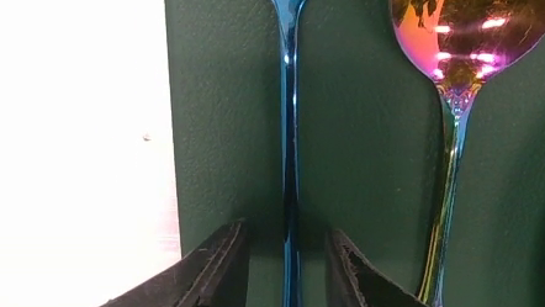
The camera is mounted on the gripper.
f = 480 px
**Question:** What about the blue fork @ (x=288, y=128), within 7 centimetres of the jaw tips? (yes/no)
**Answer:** yes

